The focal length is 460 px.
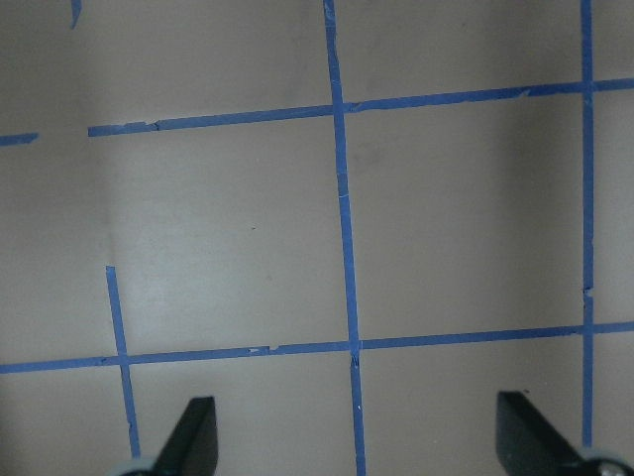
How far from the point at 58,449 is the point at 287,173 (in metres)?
0.40

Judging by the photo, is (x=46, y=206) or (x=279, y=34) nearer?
(x=279, y=34)

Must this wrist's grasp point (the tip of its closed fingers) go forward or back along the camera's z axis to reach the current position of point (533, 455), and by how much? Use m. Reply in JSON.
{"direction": "back", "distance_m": 0.042}

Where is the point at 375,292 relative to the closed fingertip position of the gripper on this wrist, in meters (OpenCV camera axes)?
(0.046, -0.002, 0.312)

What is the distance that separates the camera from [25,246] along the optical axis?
1.567ft

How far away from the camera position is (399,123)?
447mm

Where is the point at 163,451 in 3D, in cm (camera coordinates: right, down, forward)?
(-3.8, 5.3, 11.3)

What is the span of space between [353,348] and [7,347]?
0.37m

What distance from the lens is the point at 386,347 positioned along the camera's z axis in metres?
0.48

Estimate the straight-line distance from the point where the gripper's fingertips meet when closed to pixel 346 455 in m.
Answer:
0.38

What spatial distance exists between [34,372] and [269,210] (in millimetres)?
314

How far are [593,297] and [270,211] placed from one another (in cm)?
33.8

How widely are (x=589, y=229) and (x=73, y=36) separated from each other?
0.54 metres

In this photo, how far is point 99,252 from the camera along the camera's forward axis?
47.6 cm

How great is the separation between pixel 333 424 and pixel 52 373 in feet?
1.01

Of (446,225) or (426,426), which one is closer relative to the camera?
(446,225)

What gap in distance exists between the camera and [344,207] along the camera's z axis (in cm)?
46.1

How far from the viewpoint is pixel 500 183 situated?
0.45m

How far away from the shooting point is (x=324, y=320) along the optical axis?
1.570 feet

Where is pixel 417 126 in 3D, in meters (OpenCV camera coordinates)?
(0.095, -0.108, 0.446)

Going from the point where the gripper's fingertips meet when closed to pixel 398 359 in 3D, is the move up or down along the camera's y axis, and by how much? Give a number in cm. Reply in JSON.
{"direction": "down", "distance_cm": 6.9}

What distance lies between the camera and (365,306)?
0.47 m

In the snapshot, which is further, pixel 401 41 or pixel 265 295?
pixel 265 295

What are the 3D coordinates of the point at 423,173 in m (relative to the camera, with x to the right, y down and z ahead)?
(0.103, -0.064, 0.453)

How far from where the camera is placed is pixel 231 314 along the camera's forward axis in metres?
0.48
